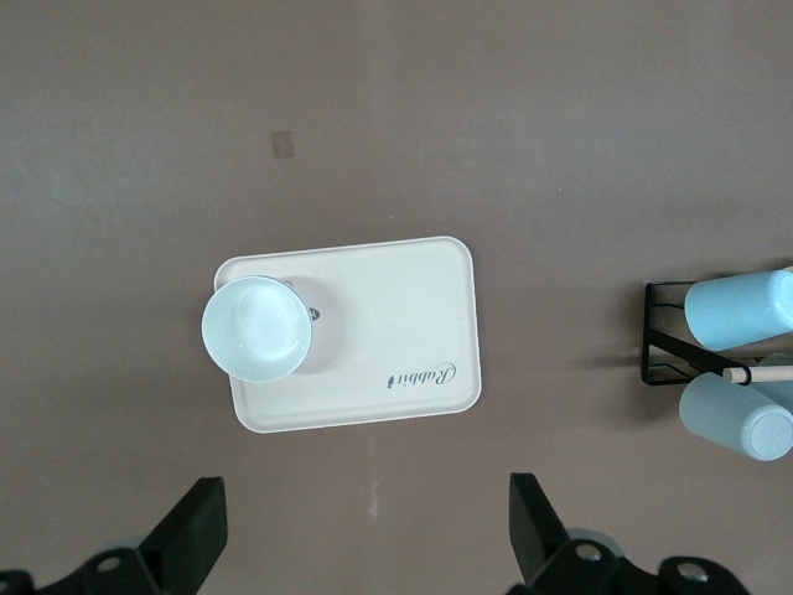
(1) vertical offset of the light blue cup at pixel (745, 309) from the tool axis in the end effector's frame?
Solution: 31 millimetres up
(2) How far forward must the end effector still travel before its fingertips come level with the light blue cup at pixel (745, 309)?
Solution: about 290 millimetres
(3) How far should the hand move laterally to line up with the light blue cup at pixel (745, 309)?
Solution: 336 millimetres right
